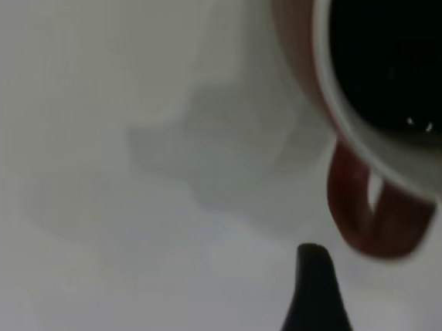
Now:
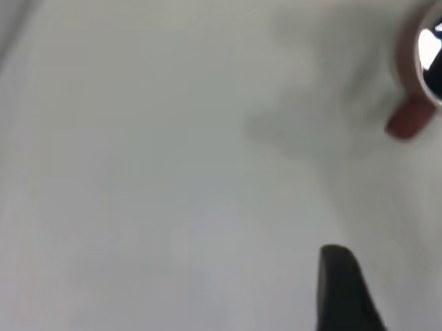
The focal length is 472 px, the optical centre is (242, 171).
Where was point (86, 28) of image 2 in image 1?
out of view
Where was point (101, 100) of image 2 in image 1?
out of view
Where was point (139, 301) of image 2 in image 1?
out of view
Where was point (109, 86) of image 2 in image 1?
out of view
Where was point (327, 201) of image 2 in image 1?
out of view
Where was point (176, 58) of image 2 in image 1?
out of view
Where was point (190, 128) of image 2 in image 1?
out of view
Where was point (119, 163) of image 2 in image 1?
out of view
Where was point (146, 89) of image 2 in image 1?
out of view
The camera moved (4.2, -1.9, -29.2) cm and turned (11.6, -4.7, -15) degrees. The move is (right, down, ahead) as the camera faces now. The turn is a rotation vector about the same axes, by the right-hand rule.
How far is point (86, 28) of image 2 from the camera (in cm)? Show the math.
Same point in image 1: out of view, so can't triangulate
Depth by eye ~ 49.2 cm
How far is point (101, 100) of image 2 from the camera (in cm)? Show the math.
Same point in image 1: out of view, so can't triangulate
Depth by eye ~ 50.8 cm
